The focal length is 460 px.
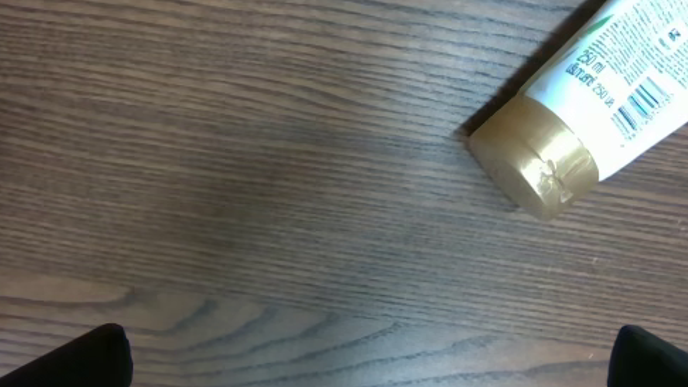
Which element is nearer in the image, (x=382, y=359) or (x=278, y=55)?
(x=278, y=55)

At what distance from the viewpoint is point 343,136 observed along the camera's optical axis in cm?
21.7

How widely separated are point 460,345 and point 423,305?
29mm

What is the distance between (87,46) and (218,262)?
4.71 inches

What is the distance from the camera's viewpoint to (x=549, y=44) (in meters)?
0.203

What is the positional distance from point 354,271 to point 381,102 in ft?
0.272

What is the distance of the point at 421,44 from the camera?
20.8cm

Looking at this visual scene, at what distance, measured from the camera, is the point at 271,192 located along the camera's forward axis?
0.735 ft

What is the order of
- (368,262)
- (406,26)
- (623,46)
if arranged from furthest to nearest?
(368,262), (406,26), (623,46)

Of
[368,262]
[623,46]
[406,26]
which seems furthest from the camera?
[368,262]

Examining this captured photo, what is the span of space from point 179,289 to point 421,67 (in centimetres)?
16.2

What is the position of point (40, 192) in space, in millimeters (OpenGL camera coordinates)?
(-150, 1, -232)

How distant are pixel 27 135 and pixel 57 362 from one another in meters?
0.189

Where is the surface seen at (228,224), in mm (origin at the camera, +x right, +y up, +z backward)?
(-56, -15, -228)

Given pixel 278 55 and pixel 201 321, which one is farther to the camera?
pixel 201 321

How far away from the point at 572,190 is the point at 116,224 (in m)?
0.210

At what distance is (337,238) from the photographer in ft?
0.741

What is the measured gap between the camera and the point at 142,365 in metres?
0.245

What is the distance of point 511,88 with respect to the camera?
20.8 cm

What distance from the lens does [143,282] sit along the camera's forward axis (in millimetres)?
237

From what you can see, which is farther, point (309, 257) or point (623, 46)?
point (309, 257)

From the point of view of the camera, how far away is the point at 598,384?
0.230 m

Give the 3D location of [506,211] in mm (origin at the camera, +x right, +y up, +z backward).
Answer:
(78, -9, -218)
